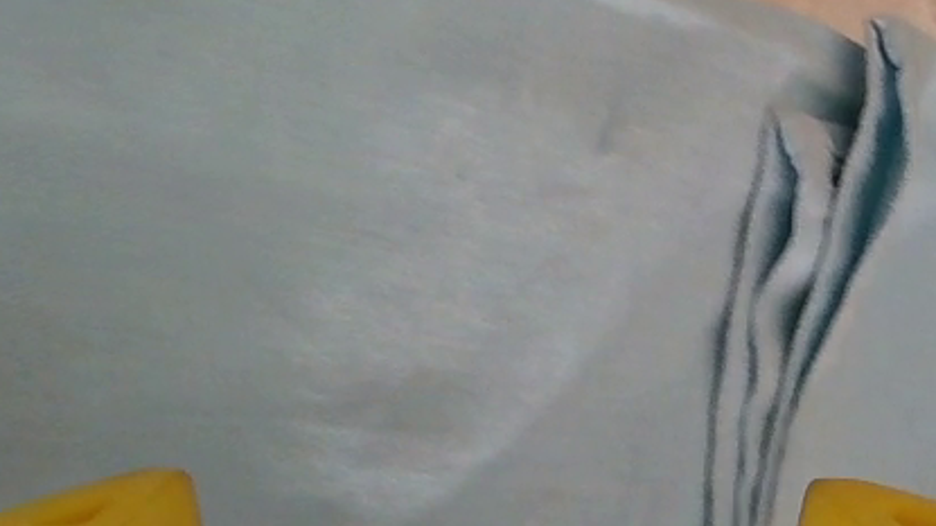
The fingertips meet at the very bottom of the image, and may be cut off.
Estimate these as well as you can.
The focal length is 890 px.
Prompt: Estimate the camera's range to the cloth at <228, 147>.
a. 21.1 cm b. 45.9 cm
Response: a

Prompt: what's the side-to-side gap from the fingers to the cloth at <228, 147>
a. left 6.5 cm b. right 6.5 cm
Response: a

